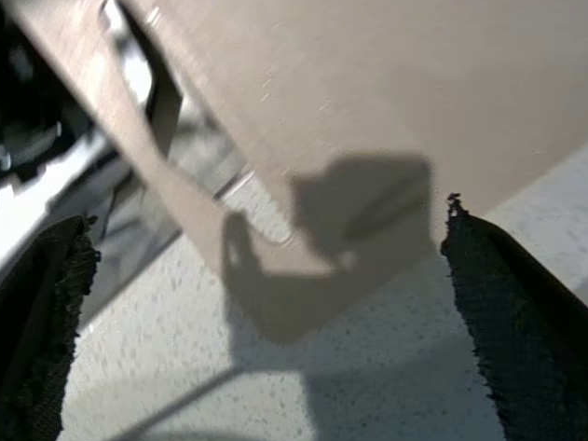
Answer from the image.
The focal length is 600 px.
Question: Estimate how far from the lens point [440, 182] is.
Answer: It's about 12.9 inches away.

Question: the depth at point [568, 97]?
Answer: The depth is 12.8 inches.

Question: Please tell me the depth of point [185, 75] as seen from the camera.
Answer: Maybe 12.3 inches.

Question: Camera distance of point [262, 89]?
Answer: The depth is 12.3 inches.

